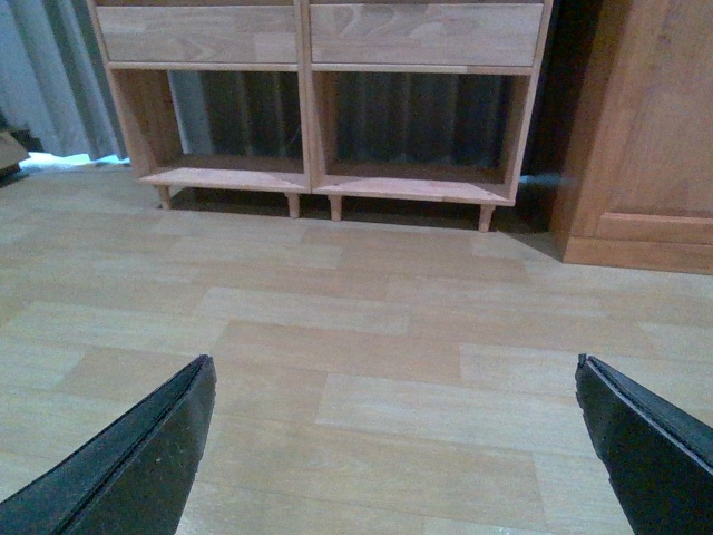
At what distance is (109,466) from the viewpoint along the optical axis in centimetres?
6.7

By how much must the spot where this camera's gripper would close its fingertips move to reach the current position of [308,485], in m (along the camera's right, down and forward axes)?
(-0.078, 0.283, 0.533)

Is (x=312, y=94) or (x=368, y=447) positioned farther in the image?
(x=312, y=94)

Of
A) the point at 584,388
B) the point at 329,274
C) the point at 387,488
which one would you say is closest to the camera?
the point at 584,388

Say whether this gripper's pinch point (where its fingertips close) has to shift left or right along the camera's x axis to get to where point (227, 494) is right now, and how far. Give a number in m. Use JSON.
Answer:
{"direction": "left", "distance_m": 0.190}

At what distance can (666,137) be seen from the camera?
0.991 metres

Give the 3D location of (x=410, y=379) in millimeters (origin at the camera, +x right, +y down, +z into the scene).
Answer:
(98, 194, 806)

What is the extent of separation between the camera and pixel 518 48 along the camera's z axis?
1052 millimetres

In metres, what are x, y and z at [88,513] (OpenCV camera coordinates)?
(-0.037, 0.033, 0.061)

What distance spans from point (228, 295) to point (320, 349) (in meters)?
0.281

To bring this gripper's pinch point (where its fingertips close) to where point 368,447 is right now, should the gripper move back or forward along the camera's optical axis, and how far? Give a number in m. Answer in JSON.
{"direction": "forward", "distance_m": 0.588}

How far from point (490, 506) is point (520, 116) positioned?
0.949 m

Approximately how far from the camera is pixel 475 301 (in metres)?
1.001

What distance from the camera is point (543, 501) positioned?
612mm

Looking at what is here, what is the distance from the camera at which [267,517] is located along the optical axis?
0.596 metres

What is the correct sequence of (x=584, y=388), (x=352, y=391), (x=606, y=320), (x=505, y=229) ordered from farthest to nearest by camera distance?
(x=505, y=229) > (x=606, y=320) > (x=352, y=391) > (x=584, y=388)

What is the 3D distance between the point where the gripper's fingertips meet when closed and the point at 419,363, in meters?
0.763

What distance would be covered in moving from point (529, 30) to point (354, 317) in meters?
0.781

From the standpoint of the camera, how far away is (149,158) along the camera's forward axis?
149.1 cm

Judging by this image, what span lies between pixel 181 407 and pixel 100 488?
0.020 m

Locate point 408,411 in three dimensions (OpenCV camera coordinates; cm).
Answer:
(8.7, 23.4, 74.6)

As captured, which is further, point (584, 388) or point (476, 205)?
point (476, 205)

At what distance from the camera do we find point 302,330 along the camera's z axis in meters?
0.919

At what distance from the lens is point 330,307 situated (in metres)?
0.985

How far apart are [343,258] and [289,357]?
38.3cm

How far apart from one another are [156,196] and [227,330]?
822 millimetres
